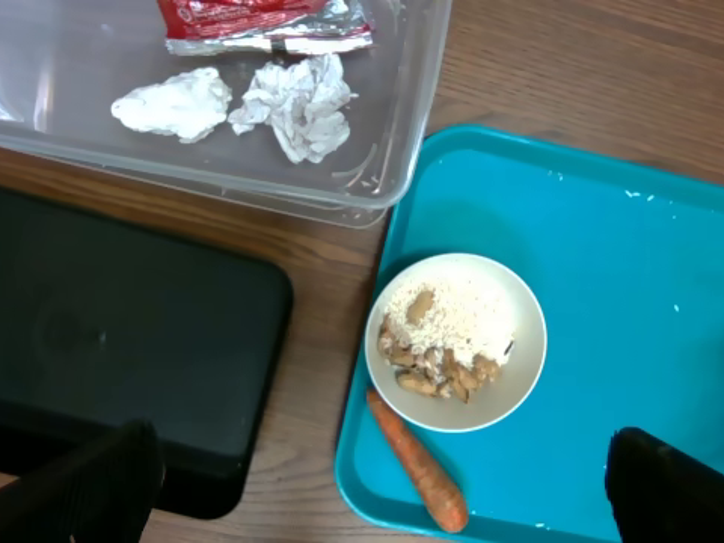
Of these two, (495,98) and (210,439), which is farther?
(210,439)

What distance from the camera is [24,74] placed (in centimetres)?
34.5

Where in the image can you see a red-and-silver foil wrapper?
(264, 18)

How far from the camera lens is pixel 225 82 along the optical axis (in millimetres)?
327

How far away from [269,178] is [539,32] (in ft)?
0.72

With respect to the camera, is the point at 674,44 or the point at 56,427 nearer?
the point at 674,44

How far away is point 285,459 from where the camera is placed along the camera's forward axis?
0.38 meters

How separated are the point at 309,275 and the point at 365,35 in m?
0.17

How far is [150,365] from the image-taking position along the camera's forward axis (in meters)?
0.37

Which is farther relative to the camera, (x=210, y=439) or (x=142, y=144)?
(x=210, y=439)

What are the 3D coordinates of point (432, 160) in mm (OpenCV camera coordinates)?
(51, -79, 350)

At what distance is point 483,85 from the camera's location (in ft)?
1.14

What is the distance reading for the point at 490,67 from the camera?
34.6 centimetres

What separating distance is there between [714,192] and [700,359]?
5.07 inches

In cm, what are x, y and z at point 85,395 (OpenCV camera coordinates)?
(-20.3, 9.2, 36.9)

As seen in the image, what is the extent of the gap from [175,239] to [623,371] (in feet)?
1.15

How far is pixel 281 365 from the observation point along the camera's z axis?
0.37 metres

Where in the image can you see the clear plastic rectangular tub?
(400,166)

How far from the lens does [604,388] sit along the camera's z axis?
36.7cm
